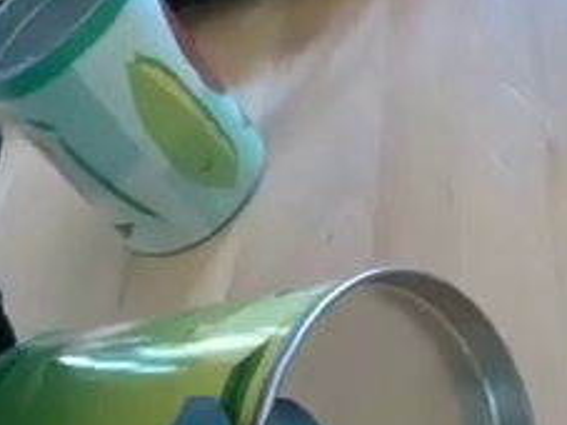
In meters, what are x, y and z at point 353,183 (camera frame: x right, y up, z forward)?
(0.020, 0.008, 0.259)

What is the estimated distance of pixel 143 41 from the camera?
0.789 feet

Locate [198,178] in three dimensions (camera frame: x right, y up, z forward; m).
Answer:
(-0.028, 0.011, 0.266)

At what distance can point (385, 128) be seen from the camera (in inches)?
10.54

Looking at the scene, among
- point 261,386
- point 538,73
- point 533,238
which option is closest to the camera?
point 261,386

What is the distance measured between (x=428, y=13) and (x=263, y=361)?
215mm

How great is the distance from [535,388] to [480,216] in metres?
0.06

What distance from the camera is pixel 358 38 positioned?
310 mm

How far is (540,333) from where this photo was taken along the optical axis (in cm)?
19.2

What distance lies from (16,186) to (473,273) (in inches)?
10.01

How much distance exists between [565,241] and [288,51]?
6.25 inches

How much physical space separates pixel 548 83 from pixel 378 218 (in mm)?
59

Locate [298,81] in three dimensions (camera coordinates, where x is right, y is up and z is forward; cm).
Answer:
(0.4, 4.8, 31.3)

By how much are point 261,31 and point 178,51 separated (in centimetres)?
10.6

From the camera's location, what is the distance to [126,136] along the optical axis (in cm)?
24.7

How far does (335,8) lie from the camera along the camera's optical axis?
1.086ft

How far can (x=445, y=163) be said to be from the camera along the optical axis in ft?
0.80

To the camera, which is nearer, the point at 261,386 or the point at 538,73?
the point at 261,386

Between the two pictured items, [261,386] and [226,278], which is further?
[226,278]

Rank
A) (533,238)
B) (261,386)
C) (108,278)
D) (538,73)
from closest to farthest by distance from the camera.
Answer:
(261,386)
(533,238)
(538,73)
(108,278)

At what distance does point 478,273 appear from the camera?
21.2 cm

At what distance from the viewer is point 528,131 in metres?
0.23
